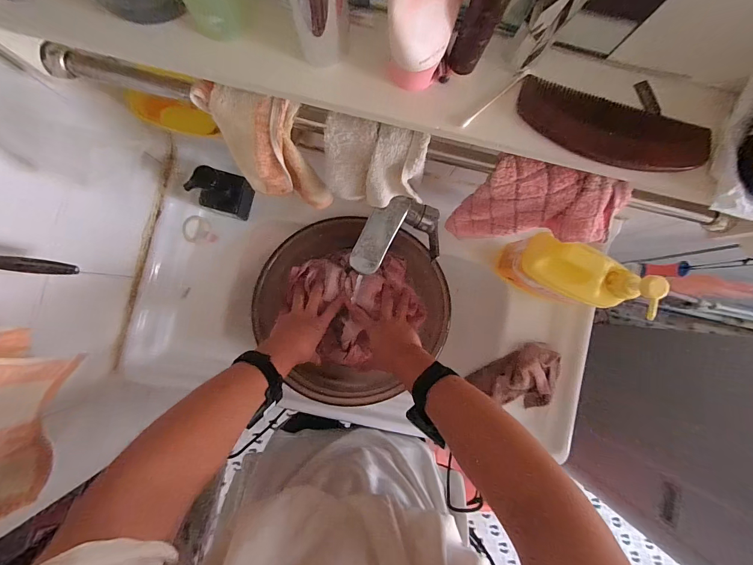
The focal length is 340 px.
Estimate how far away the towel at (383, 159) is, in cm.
36.8
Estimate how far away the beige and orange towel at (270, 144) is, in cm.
40.0
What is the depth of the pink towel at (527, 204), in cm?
42.0
